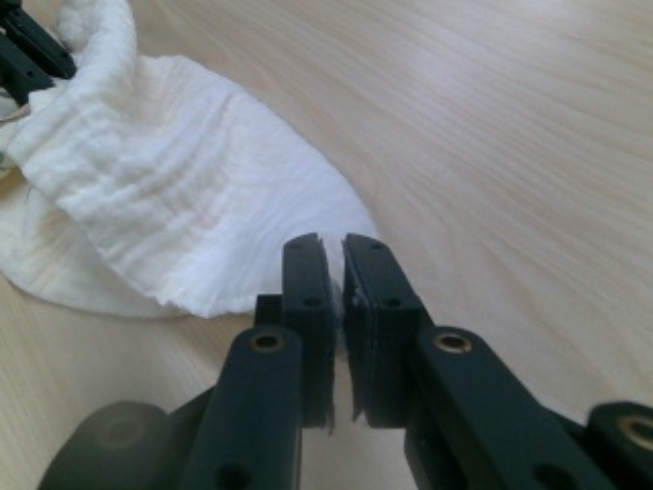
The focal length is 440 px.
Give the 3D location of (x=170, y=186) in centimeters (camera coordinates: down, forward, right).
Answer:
(-2.2, 16.4, -6.0)

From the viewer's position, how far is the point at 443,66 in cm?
24.3

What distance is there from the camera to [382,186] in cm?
19.6

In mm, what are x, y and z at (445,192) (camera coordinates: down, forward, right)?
(-22, 192, 50)

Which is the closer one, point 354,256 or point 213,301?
point 354,256

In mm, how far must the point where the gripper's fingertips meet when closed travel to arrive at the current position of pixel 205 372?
67

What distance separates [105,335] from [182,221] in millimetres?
52

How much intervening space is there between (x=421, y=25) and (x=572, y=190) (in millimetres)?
141

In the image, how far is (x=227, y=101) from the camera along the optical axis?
202 millimetres

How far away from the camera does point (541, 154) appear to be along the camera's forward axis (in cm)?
20.2

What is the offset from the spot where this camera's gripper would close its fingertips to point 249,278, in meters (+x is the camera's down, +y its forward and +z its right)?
(0.003, 0.040, -0.027)

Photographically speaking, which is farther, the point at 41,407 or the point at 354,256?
the point at 41,407

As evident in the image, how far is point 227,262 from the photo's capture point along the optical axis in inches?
6.35

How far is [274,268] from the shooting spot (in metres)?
0.148

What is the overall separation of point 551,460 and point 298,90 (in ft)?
0.722

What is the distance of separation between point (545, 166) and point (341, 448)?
14.5cm

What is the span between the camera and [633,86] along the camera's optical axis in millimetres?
225

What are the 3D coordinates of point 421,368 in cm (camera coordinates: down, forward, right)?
(1.9, 6.9, 1.4)

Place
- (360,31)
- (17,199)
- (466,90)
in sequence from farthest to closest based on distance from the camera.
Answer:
(360,31) > (466,90) > (17,199)

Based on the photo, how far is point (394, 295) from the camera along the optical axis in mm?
83

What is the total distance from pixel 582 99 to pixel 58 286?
25.2 cm

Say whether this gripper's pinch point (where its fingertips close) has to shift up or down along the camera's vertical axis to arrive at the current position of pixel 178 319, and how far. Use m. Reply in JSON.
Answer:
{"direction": "down", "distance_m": 0.020}

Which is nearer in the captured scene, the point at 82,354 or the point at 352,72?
the point at 82,354

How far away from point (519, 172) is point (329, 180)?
84mm

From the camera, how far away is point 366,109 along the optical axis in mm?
226

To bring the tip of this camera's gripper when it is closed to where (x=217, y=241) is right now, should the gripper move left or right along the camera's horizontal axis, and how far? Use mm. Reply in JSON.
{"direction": "left", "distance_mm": 42}

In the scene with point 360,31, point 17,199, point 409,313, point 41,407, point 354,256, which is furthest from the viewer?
point 360,31
